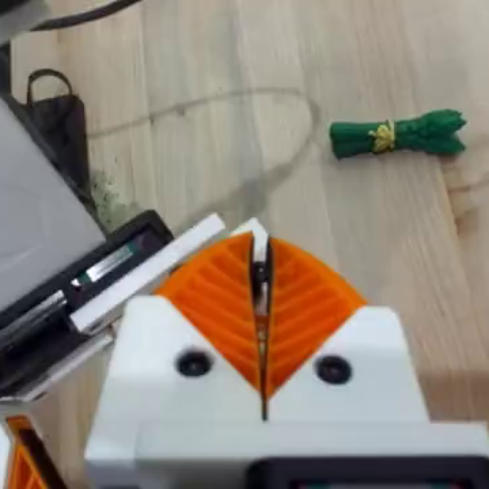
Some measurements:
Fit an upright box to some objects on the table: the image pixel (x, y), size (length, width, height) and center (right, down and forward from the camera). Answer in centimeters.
1. green vegetable bundle toy: [435, 132]; [9.9, 2.8, 2.4]; [11.6, -8.3, 38.1] cm

